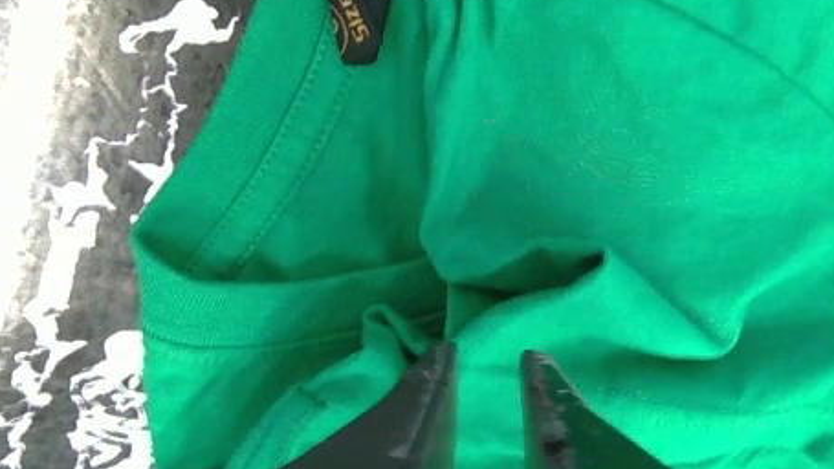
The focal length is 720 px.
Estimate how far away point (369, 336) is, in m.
0.17
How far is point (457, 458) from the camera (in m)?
0.19
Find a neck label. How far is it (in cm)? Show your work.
Position in the image: (352, 10)
Opposite edges: (331, 17), (383, 29)
Span in pixels = √((383 - 331)² + (29 - 17)²) = 53 px
True span ≈ 1.1 cm
Depth = focal length · true span / span in pixels = 720 · 1.1 / 53 = 14.9 cm
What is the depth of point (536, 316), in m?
0.17
